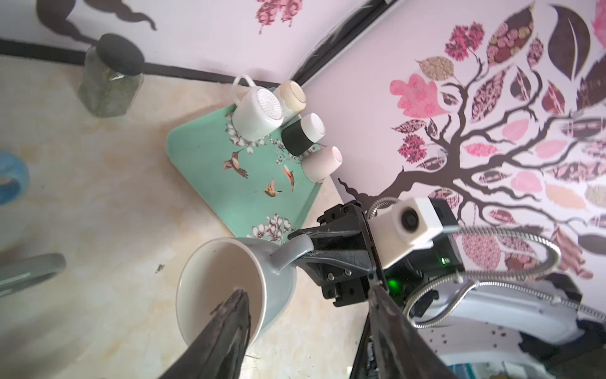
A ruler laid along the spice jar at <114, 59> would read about 108 mm.
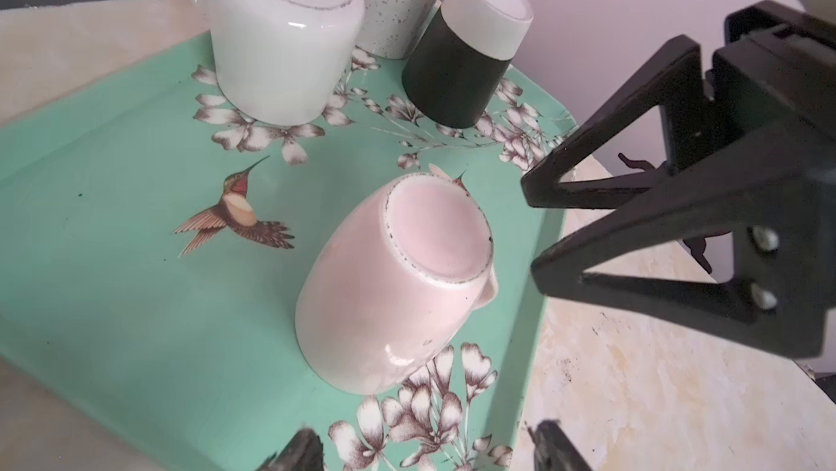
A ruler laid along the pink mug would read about 118 mm.
